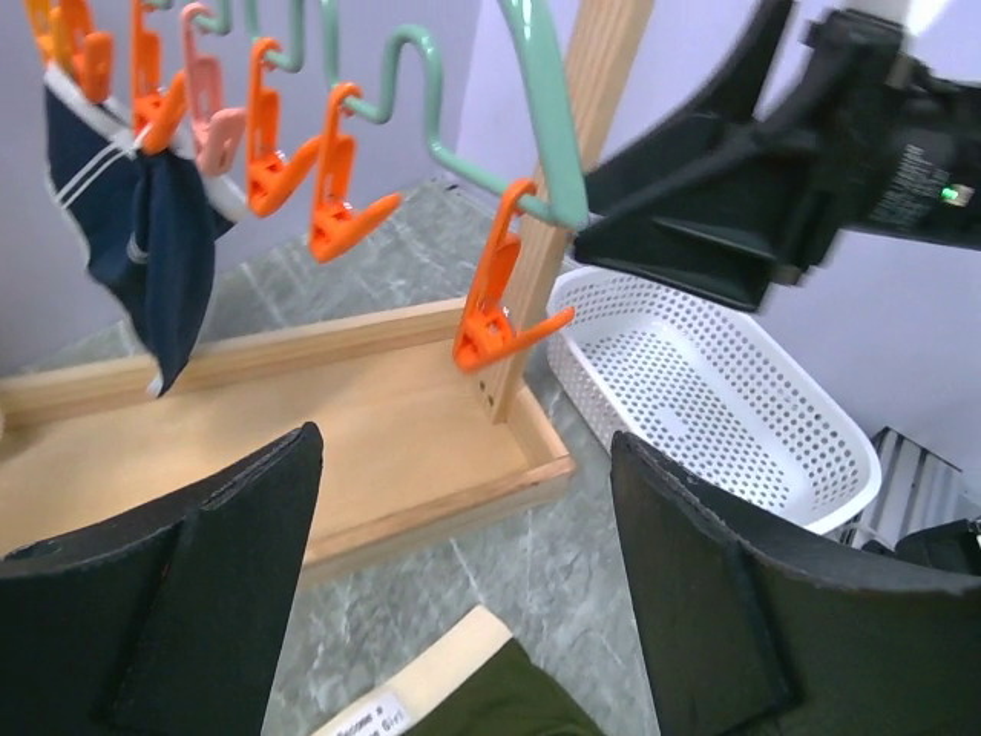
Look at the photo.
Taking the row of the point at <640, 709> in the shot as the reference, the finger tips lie above it.
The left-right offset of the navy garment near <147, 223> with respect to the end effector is 19.9cm left.
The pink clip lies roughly 20.6cm from the fingertips.
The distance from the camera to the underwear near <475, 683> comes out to 45.0cm.
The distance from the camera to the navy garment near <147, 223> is 35.3cm.
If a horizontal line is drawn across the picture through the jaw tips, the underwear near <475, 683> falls below it.
